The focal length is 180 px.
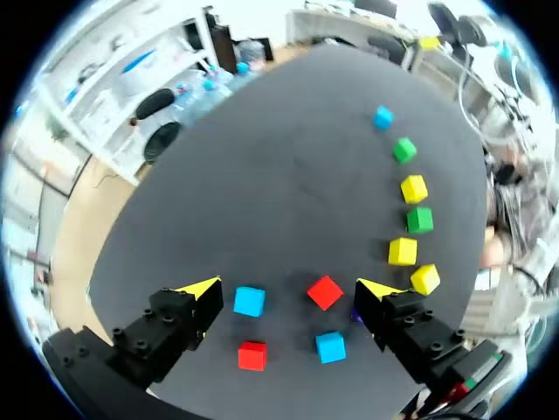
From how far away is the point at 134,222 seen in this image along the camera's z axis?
258 mm

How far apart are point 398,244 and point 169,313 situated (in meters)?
0.246

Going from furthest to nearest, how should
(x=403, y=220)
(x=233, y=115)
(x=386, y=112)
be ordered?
(x=233, y=115)
(x=386, y=112)
(x=403, y=220)

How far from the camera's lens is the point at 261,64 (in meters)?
1.405

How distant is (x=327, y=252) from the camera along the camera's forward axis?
0.235 m

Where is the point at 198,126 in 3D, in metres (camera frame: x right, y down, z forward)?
(-0.190, -0.185, 0.325)

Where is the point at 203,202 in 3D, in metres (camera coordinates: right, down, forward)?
(-0.131, -0.018, 0.264)

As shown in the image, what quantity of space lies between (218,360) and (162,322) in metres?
0.218

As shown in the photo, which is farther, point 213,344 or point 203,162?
point 203,162

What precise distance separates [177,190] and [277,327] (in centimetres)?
26.6

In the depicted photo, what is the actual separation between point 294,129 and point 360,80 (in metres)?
0.285

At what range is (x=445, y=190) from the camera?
0.257 m

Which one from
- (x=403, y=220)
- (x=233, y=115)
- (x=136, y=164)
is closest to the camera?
(x=403, y=220)

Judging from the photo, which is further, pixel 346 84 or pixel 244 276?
pixel 346 84

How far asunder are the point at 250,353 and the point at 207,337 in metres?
0.076

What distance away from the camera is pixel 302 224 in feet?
0.815

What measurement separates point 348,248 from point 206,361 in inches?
10.57

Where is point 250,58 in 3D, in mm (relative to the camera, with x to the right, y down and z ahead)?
(-377, -1544, 1310)

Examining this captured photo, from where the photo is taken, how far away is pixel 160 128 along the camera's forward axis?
876 mm

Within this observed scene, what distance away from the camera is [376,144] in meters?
0.292

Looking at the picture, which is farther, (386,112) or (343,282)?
(386,112)

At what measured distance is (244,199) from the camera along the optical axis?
0.263 m

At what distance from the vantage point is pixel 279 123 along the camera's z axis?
1.028 feet
